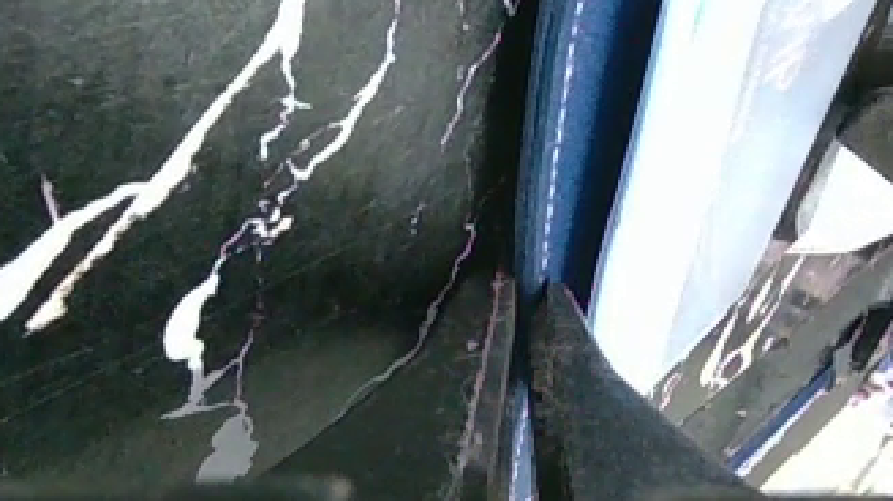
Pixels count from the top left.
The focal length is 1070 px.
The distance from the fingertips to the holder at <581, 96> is 3.7 cm.
